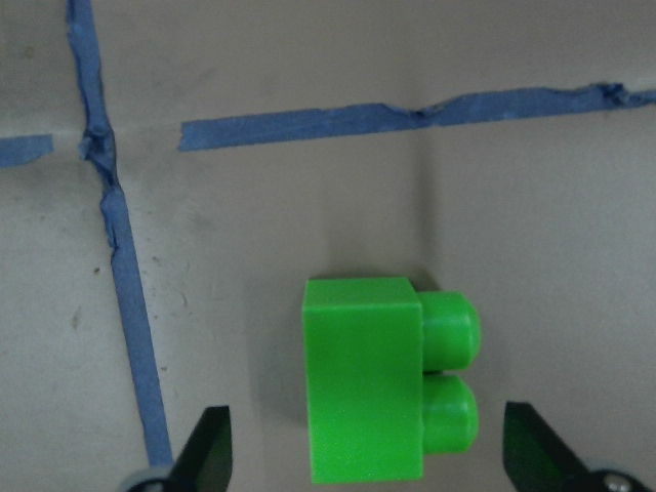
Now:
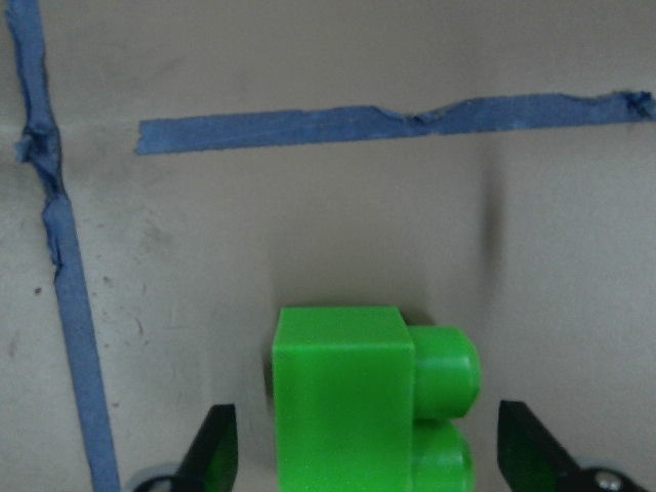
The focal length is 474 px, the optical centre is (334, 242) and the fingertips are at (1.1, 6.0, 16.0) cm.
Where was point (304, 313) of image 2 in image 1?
[326, 283]
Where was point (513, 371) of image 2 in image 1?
[510, 331]
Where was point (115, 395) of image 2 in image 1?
[164, 360]
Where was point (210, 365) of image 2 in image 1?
[246, 331]
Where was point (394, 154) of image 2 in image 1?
[400, 144]
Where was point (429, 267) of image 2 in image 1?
[434, 240]
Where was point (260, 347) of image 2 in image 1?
[289, 315]
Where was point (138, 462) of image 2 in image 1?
[184, 420]
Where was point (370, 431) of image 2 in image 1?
[386, 380]
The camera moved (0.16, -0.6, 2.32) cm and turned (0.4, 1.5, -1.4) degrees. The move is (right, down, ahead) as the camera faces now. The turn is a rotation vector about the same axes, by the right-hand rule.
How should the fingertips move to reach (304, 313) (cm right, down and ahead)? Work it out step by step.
Match in image 1: (326, 283)
Lens distortion: small
Without the rotation = (326, 283) rotated by (-0.4, -1.5, 1.4) degrees = (313, 286)
Shift in y = 286 - 313 = -27 px
Pixels from centre = 286 - 242 = 44 px
Depth = (focal length * move down - pixels from centre * move ahead) / shift = (474 * (-0.6) - 44 * 2.32) / (-27) = (-284.4 - 102.08) / (-27) = -386.48 / (-27) = 14.3 cm
Right of the camera = (x - centre x) * depth / focal length = (304 - 334) * 14.3 / 474 = -0.9 cm
Down from the camera = (y - centre y) * depth / focal length = (313 - 242) * 14.3 / 474 = 2.1 cm
Offset = (right, down, depth) - fingertips = (-0.9, 2.1, 14.3) - (1.1, 6.0, 16.0) = (-2.0, -3.9, -1.7) cm
Between the fingers? no
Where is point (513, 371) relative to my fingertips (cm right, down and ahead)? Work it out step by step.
Match in image 1: (510, 331)
Lens distortion: small
Without the rotation = (510, 331) rotated by (-0.4, -1.5, 1.4) degrees = (494, 338)
Shift in y = 338 - 371 = -33 px
Pixels from centre = 338 - 242 = 96 px
Depth = (focal length * move down - pixels from centre * move ahead) / shift = (474 * (-0.6) - 96 * 2.32) / (-33) = (-284.4 - 222.72) / (-33) = -507.12 / (-33) = 15.4 cm
Right of the camera = (x - centre x) * depth / focal length = (513 - 334) * 15.4 / 474 = 5.8 cm
Down from the camera = (y - centre y) * depth / focal length = (371 - 242) * 15.4 / 474 = 4.2 cm
Offset = (right, down, depth) - fingertips = (5.8, 4.2, 15.4) - (1.1, 6.0, 16.0) = (4.7, -1.8, -0.6) cm
Between the fingers? maybe
